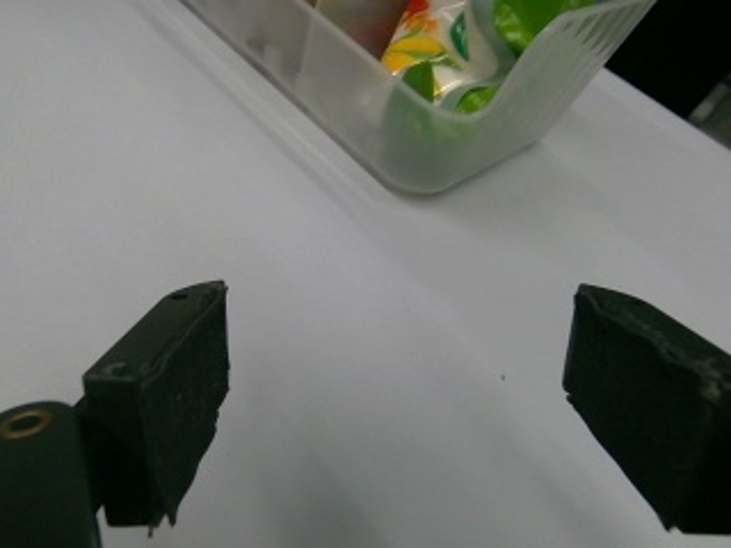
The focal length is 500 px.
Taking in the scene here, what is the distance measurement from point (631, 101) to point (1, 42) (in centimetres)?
38.9

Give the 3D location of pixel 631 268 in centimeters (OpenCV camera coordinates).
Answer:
(13.0, -0.3, 24.6)

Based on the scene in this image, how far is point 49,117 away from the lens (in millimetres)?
202

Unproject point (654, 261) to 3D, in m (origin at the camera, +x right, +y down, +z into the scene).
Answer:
(0.146, -0.006, 0.254)

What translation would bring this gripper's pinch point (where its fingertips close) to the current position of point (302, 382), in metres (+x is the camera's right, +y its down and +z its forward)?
(-0.025, 0.029, 0.048)

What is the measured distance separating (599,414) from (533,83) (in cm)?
15.1

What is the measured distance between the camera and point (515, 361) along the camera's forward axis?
0.189 metres

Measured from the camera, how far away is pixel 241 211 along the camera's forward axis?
0.199 meters

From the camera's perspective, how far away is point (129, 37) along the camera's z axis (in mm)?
249

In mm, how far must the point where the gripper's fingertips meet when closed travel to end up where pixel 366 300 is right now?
76

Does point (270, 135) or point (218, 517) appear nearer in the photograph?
point (218, 517)

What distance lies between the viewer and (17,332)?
14.6 cm

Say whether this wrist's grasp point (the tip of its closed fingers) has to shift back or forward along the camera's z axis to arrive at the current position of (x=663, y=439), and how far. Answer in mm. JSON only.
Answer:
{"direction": "back", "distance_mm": 38}

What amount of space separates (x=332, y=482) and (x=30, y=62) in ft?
0.739

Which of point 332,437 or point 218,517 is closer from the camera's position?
point 218,517

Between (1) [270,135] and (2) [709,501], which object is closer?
(2) [709,501]

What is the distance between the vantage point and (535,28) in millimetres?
190

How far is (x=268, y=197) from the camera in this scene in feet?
0.679

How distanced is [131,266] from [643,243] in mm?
243

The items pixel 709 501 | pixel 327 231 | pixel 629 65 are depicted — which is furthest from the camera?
pixel 629 65

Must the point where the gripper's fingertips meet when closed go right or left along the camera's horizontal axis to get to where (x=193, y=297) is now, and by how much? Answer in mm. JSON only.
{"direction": "left", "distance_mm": 36}

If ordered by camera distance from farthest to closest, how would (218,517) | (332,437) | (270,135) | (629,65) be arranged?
(629,65)
(270,135)
(332,437)
(218,517)

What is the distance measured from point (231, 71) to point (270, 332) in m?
0.156

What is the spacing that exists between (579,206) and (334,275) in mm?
149

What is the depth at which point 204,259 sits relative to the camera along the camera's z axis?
0.180 meters

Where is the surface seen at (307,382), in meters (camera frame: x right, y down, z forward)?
(-0.019, 0.035, 0.161)

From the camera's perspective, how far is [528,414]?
0.577ft
